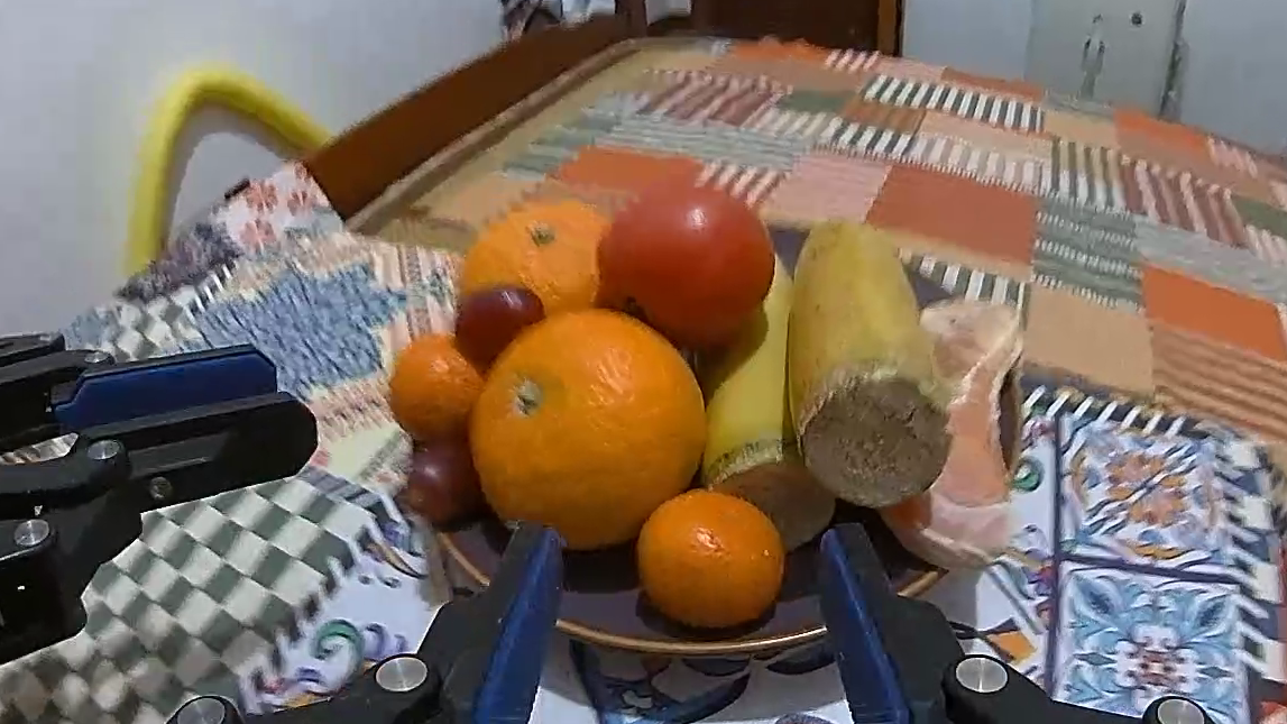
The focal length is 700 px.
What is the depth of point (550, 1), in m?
1.674
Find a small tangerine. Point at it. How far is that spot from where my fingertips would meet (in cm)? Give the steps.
Where the fingertips would meet: at (689, 568), depth ≈ 12.9 cm
Small tangerine: at (711, 558), depth ≈ 15.0 cm
Forward = object depth − fingertip depth = 15.0 − 12.9 = 2.1 cm
Right of the fingertips ≈ 0.5 cm
Down from the fingertips ≈ 0.4 cm
Distance = √(forward² + right² + down²) = √(2.1² + 0.5² + 0.4²) = 2.2 cm
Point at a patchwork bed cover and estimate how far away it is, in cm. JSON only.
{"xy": [1099, 193], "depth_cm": 73.6}
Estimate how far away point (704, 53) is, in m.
1.196
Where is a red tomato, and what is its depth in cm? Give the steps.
Pixel: (686, 266)
Edges: (616, 213), (759, 305)
Size in pixels = √((759 − 616)² + (305 − 213)²) = 170 px
True size ≈ 4.9 cm
Distance = focal length × true size ÷ size in pixels = 700 × 4.9 ÷ 170 = 20.2 cm
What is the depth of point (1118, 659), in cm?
15.5
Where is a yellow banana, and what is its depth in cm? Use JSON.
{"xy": [751, 395], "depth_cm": 18.5}
